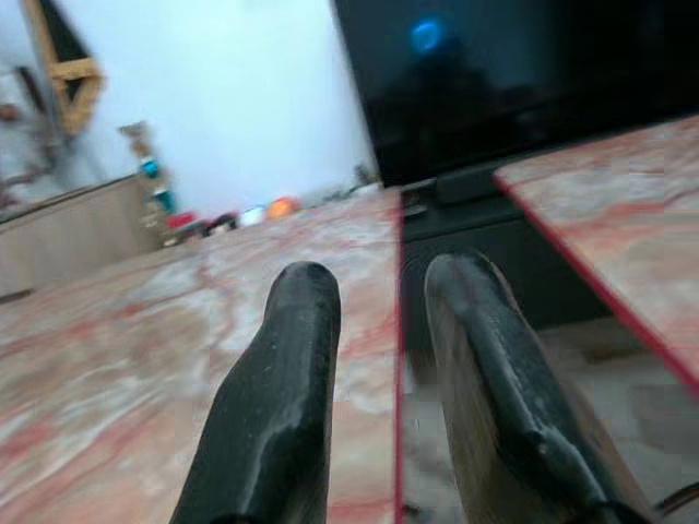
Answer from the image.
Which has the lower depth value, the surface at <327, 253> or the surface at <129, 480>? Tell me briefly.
The surface at <129, 480>, by the look of it.
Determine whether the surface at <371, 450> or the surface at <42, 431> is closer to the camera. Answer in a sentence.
The surface at <371, 450> is in front.
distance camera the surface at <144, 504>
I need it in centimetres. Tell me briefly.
About 27.3 cm.
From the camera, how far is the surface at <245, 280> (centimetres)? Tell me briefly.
Roughly 64.0 cm.
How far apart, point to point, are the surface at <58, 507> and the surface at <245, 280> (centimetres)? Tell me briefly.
Close to 37.3 cm.
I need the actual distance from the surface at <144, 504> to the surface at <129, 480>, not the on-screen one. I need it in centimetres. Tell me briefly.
approx 3.3 cm
